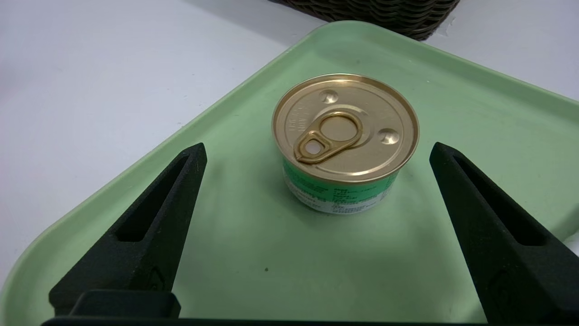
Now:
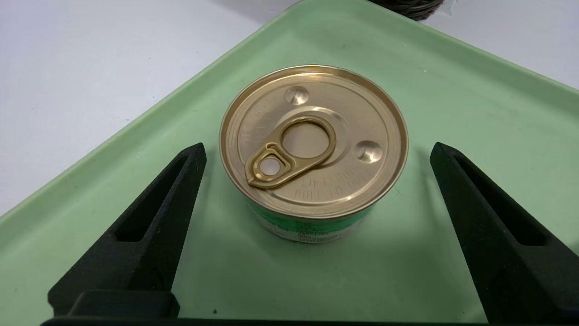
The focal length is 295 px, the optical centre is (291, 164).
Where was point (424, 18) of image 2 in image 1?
[424, 39]
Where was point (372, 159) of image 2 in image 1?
[391, 141]
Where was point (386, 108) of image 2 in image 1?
[400, 105]
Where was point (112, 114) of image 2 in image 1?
[166, 118]
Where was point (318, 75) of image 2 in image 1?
[345, 81]
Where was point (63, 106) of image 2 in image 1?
[124, 113]
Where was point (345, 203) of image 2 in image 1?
[373, 172]
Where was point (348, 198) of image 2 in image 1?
[375, 169]
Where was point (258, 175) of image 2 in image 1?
[304, 154]
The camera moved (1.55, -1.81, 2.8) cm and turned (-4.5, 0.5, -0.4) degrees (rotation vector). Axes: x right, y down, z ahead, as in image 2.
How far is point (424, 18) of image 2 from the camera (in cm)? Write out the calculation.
Same point in image 1: (424, 39)
Lens distortion: small
Without the rotation = (424, 39) rotated by (4.5, -0.5, 0.4) degrees = (427, 12)
Shift in y = 12 − 18 = -6 px, too small to triangulate
Estimated depth ≈ 19.4 cm
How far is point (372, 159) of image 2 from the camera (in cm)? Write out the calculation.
Same point in image 1: (391, 141)
Lens distortion: small
Without the rotation = (391, 141) rotated by (4.5, -0.5, 0.4) degrees = (389, 118)
Shift in y = 118 − 159 = -41 px
Pixels from centre = 118 − 164 = -46 px
Depth = (focal length × move down − pixels from centre × move ahead) / shift = (295 × (-1.81) − (-46) × 2.8) / (-41) = (-533.95 − (-128.8)) / (-41) = -405.15 / (-41) = 9.9 cm
